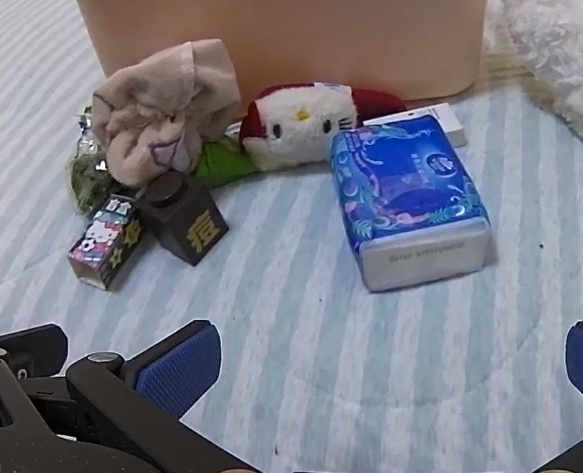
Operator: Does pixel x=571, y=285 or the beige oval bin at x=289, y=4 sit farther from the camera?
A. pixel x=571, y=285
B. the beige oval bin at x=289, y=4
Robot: B.
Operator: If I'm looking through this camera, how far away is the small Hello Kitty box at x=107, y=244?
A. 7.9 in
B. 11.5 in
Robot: B.
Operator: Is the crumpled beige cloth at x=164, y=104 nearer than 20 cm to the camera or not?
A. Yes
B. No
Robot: B.
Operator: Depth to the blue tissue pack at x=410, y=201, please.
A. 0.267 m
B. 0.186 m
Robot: A.
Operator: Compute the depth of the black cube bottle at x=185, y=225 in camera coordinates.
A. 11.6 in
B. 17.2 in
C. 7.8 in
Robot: A.
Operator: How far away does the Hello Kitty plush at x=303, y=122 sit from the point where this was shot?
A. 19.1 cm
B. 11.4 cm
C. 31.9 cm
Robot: C.
